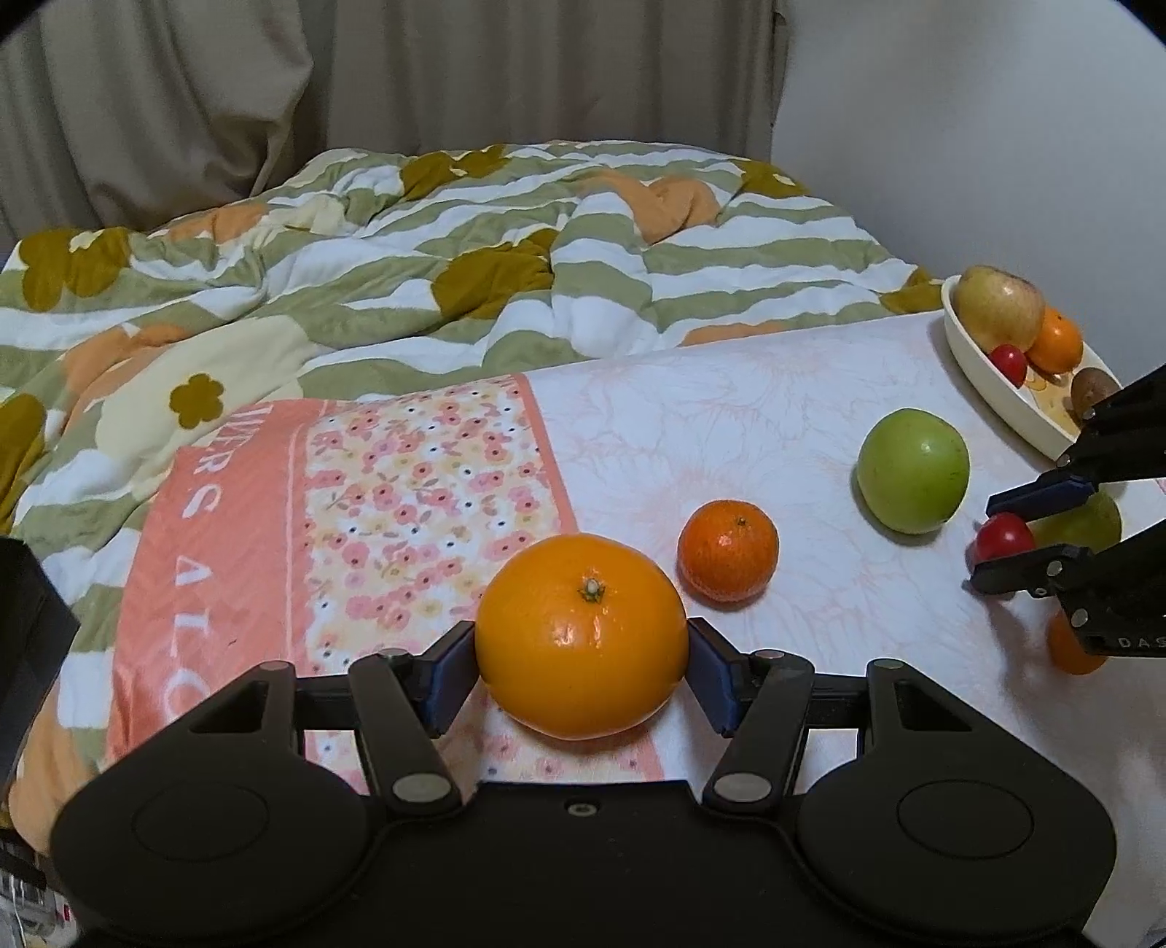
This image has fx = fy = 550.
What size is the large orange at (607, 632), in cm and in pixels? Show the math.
Real size ≈ 5.4 cm
Endpoints: (475, 646), (686, 625)
Size in the image = √((686 - 475)² + (646 - 625)²) = 212 px
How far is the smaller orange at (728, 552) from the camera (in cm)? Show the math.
Real size ≈ 3.5 cm
Endpoints: (728, 499), (728, 602)
Size in the image = 602 - 499 = 103 px
Depth = focal length × real size / size in the image = 550 × 3.5 / 103 = 18.7 cm
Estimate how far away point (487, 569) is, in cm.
19.8
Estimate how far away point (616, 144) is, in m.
1.032
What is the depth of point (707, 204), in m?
0.791
